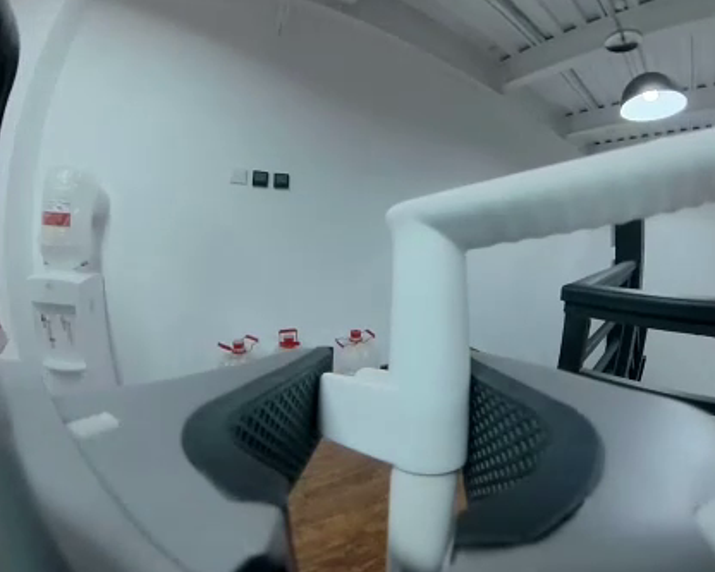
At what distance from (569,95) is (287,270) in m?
3.967

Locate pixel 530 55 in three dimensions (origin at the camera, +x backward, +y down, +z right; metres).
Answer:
(-1.511, -2.145, 1.655)

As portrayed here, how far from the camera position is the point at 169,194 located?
3.939 ft

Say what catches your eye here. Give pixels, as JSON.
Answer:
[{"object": "pole", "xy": [425, 339]}]

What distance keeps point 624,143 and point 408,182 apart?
4.997 m

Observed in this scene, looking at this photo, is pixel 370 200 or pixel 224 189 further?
pixel 370 200

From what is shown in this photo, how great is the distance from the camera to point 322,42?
1.236 meters

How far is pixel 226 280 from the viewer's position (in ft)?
4.720

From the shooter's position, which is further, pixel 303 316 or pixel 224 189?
pixel 303 316

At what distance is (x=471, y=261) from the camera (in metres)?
2.242

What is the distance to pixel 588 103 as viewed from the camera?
212.8cm

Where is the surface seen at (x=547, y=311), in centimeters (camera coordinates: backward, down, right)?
(-318.9, 49.4, 265.7)

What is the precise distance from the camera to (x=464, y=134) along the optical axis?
1903 mm

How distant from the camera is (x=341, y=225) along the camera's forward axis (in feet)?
5.408

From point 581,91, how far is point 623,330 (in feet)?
10.417

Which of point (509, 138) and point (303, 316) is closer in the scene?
point (303, 316)

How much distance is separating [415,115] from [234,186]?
1.401 meters

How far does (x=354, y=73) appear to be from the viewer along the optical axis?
1389 millimetres
